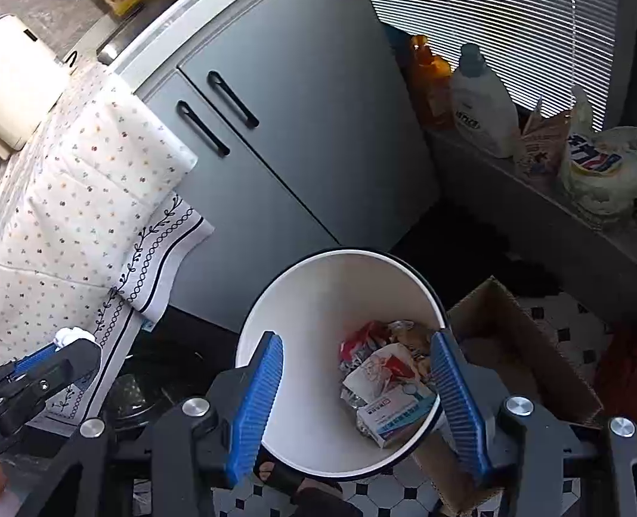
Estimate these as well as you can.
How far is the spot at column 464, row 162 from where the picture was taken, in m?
0.785 meters

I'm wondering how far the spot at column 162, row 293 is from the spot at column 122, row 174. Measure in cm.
21.9 centimeters

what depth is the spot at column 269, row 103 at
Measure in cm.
55.1 centimeters

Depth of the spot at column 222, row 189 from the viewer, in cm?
60.4 centimeters

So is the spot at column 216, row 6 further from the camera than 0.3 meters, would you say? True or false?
true

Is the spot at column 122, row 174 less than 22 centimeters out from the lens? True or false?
false

